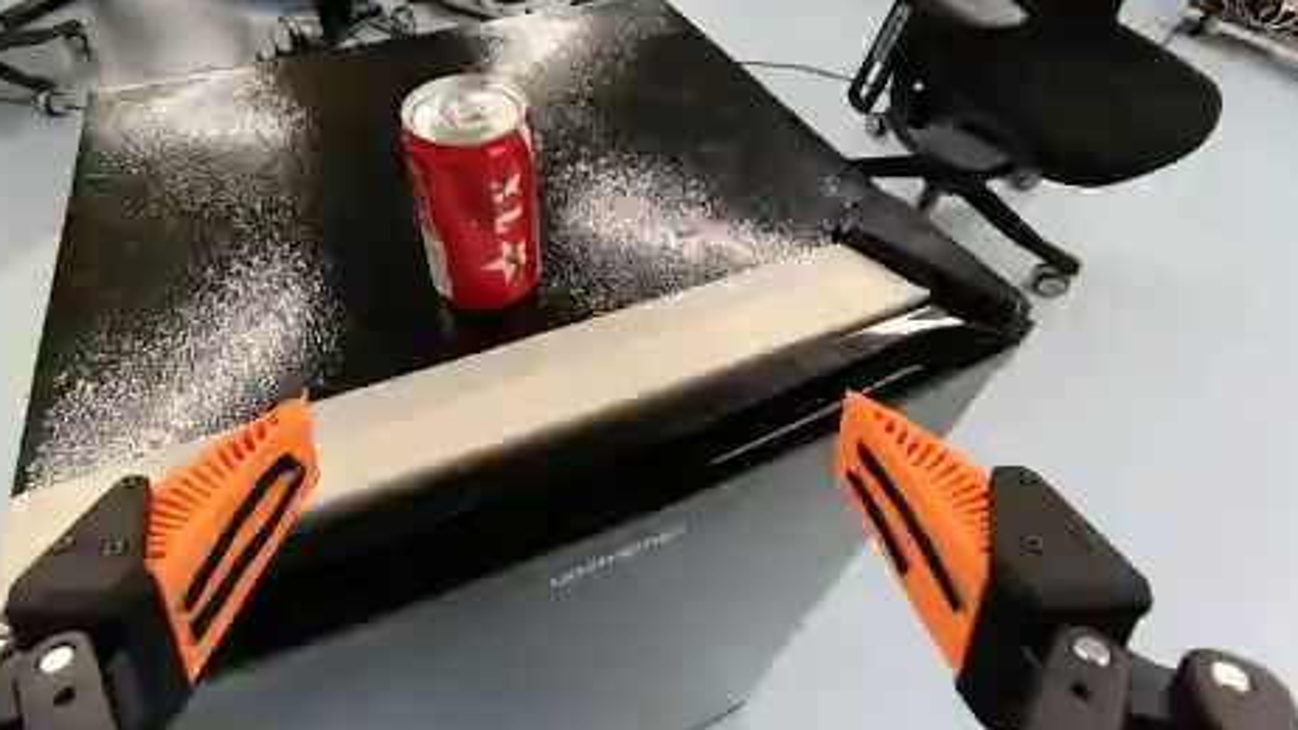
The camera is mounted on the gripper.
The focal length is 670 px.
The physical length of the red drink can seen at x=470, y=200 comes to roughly eleven centimetres.
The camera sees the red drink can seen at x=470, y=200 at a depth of twenty-nine centimetres.
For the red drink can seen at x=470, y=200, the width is six centimetres.
